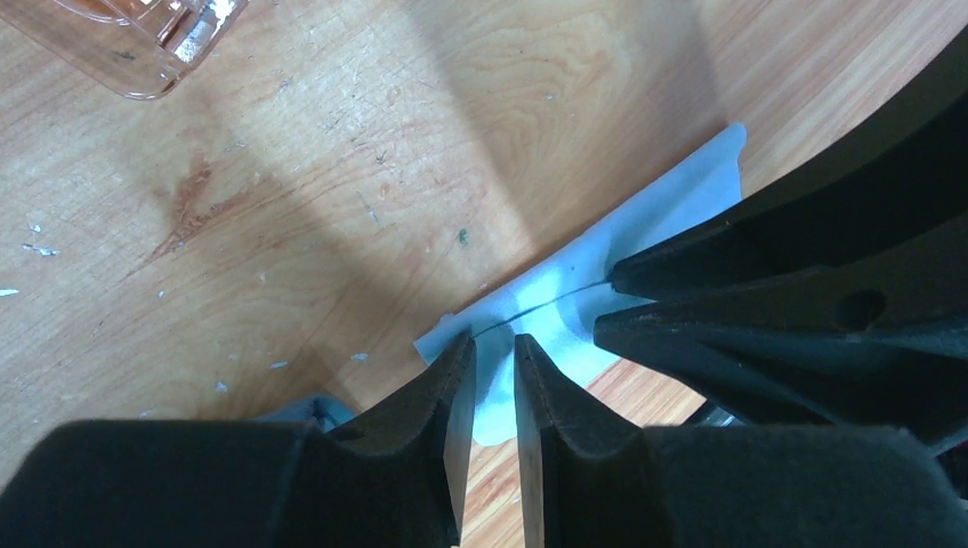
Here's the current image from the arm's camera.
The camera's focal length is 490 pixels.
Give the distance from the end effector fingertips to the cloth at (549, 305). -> 1.0 inches
